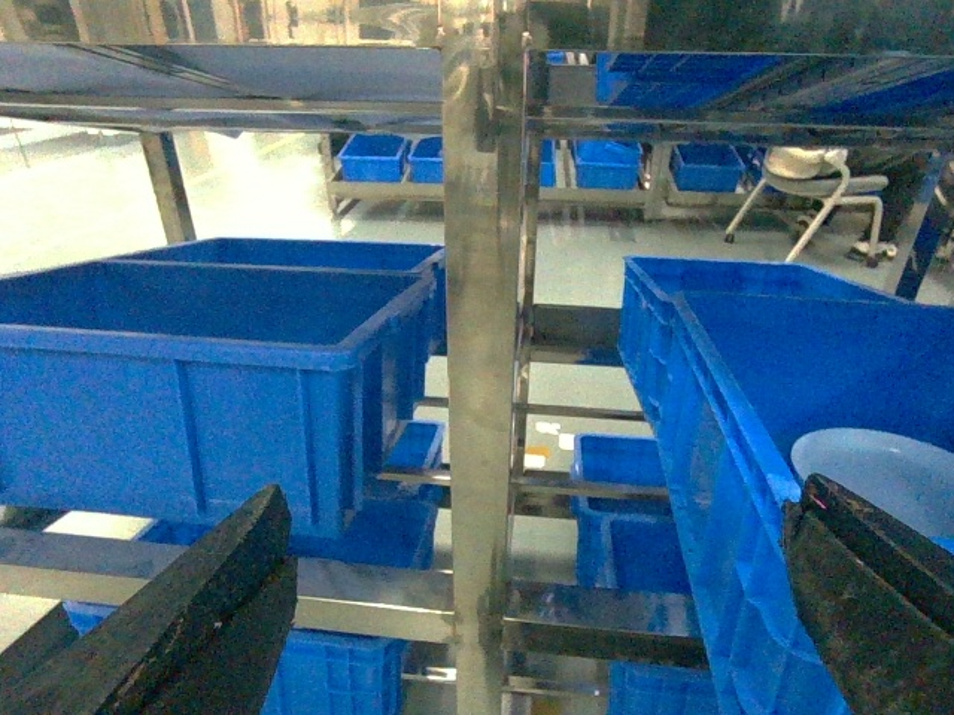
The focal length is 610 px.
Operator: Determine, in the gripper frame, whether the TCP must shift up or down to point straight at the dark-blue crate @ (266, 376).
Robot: down
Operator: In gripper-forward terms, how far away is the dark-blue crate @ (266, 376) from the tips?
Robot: ~32.2 centimeters
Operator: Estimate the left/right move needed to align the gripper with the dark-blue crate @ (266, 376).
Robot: 17.8 centimeters to the left
